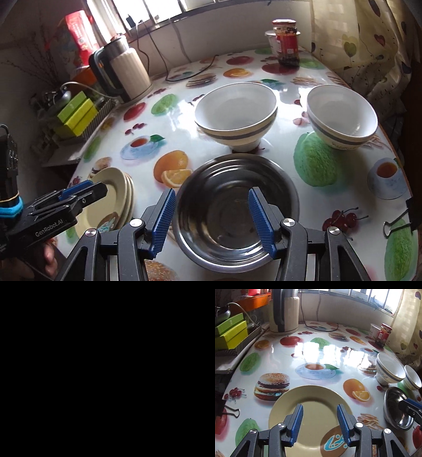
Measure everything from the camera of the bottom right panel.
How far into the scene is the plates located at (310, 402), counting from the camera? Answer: 18 cm.
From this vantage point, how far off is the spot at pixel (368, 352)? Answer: 39 cm.
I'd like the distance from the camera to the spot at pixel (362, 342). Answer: 45 cm.
